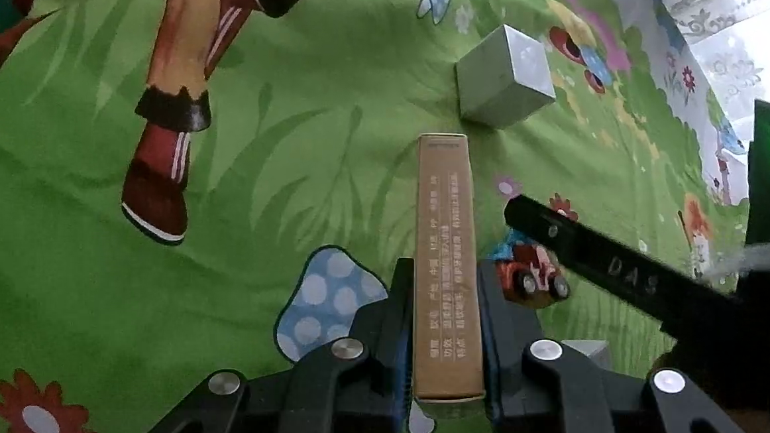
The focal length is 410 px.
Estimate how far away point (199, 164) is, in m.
0.118
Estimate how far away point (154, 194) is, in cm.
10.1
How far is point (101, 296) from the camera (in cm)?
7.9
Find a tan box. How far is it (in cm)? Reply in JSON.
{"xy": [446, 268], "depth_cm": 9.5}
